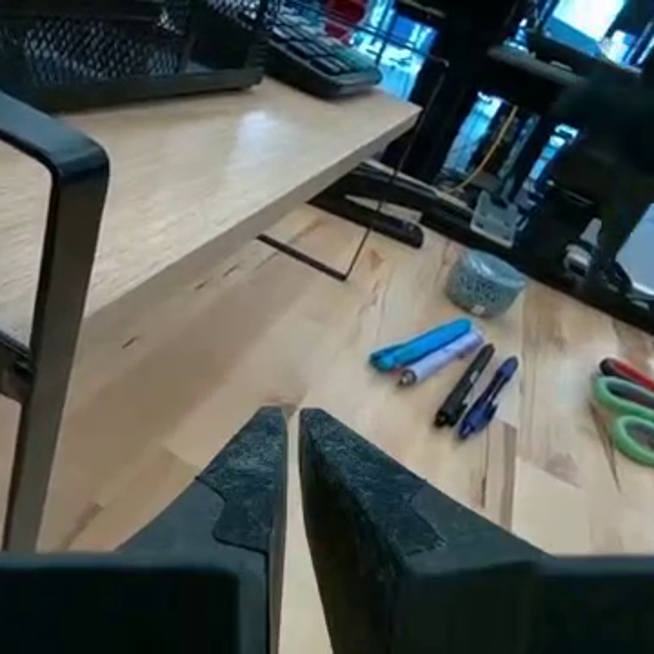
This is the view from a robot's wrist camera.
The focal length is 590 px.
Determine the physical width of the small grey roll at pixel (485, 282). 2.3 in
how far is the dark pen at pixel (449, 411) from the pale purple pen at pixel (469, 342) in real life 4.1 in
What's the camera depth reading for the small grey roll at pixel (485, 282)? 20.1 in
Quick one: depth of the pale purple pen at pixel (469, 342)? 17.9 in
